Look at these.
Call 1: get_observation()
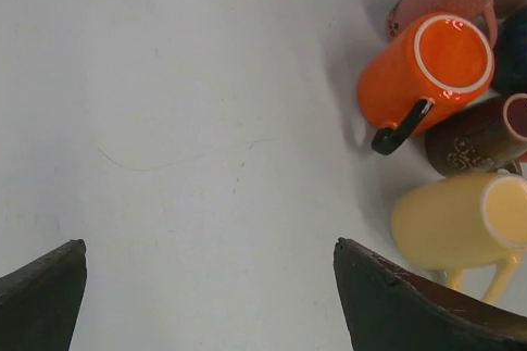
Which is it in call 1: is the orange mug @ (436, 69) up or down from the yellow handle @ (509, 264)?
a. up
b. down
a. up
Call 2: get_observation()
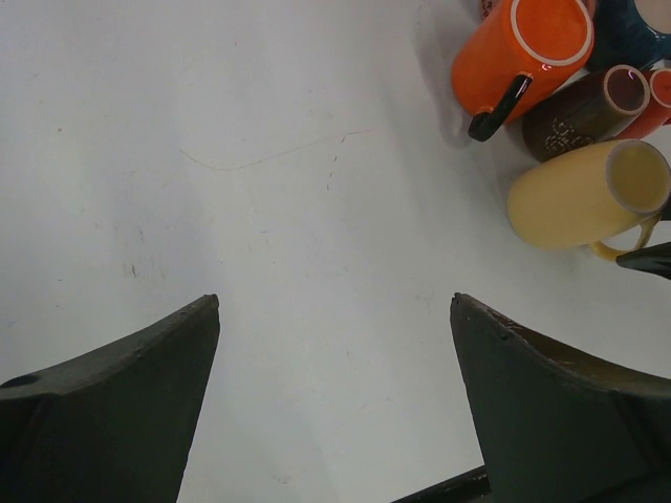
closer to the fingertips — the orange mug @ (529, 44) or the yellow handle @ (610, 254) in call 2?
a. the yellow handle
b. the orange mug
b. the orange mug
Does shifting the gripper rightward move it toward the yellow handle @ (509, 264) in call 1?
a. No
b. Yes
b. Yes
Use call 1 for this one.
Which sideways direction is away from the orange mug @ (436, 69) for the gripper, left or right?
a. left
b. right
a. left
